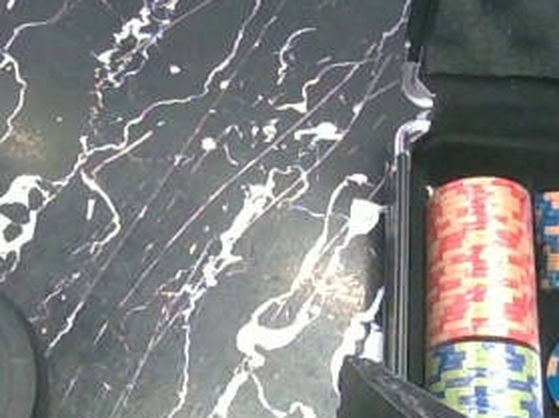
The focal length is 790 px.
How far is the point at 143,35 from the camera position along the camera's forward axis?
1.355 ft

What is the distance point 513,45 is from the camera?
1.145 ft

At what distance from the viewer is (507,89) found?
35.2 cm

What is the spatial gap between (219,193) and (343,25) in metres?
0.119

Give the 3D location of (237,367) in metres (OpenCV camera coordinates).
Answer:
(-0.018, 0.066, 0.325)

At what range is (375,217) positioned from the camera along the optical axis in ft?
1.203

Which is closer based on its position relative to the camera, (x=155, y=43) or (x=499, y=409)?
(x=499, y=409)

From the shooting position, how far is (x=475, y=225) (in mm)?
316

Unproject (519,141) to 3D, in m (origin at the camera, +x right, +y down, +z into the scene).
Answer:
(0.095, -0.027, 0.341)

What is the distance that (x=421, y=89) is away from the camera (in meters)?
0.346

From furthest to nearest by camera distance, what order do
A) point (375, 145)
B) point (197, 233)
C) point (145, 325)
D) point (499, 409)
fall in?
point (375, 145)
point (197, 233)
point (145, 325)
point (499, 409)

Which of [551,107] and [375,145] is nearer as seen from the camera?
[551,107]

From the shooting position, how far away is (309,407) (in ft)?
1.048

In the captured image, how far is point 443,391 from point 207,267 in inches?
4.52

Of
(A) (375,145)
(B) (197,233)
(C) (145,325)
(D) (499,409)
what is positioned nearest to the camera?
(D) (499,409)

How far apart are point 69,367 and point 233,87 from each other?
6.42 inches

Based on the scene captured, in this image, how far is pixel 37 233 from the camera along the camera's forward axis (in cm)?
35.0

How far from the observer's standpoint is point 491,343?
0.290 metres

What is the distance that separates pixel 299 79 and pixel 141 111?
0.080 metres

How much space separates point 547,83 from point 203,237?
159 millimetres

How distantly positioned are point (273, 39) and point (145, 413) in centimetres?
20.5

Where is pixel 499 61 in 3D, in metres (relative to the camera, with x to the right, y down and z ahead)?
(0.089, -0.061, 0.352)

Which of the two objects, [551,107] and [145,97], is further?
[145,97]
